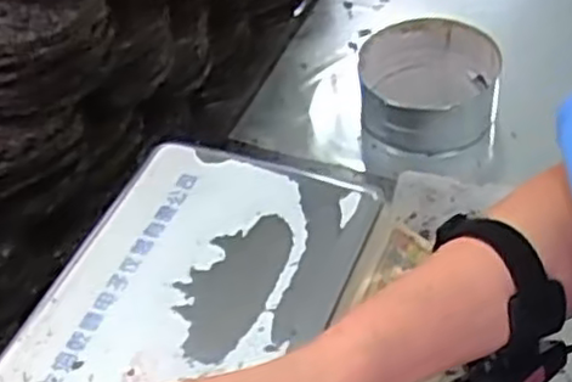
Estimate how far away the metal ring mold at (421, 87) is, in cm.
116.3
